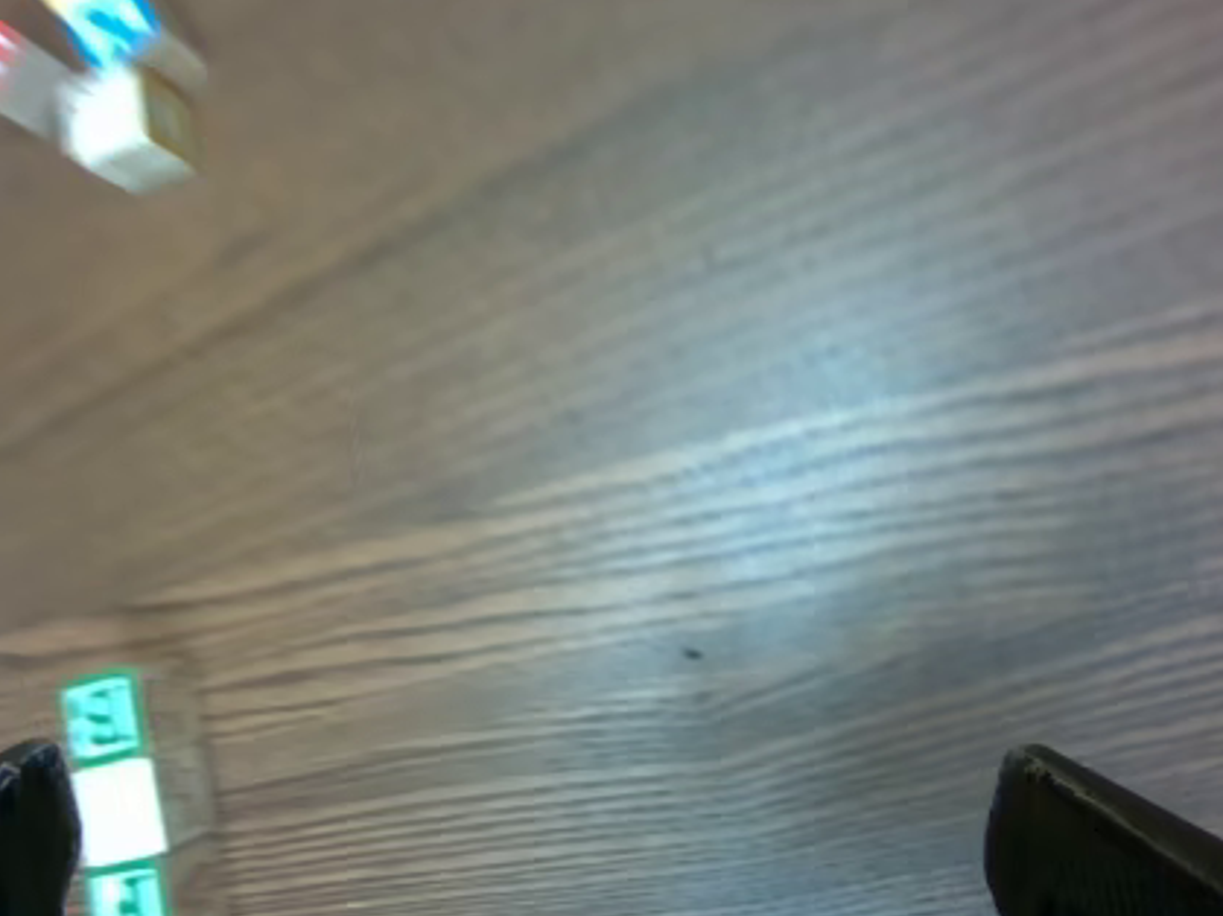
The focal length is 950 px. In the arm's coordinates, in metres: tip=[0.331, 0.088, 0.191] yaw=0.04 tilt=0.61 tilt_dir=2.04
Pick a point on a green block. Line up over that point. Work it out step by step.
Green block: at (129, 894)
Spot straight below the gripper: (717, 643)
Offset right in the image: about -0.184 m
Offset up in the image: about -0.083 m
Image right, in the arm's axes = (cos(yaw), sin(yaw)) = (cos(0.04), sin(0.04)) = (0.999, 0.040)
Image up, in the arm's axes = (-sin(yaw), cos(yaw)) = (-0.040, 0.999)
Move = offset right * image right + offset up * image up = -0.184 * (0.999, 0.040) + (-0.083) * (-0.040, 0.999) = (-0.180, -0.090) m
New position = tip + move = (0.331, 0.088) + (-0.180, -0.090) = (0.151, -0.002) m
Distance to move = sqrt((-0.180)^2 + (-0.090)^2) = 0.201 m
Lined up before the move (within 0.02 m)? 0.201 >= 0.02, so no
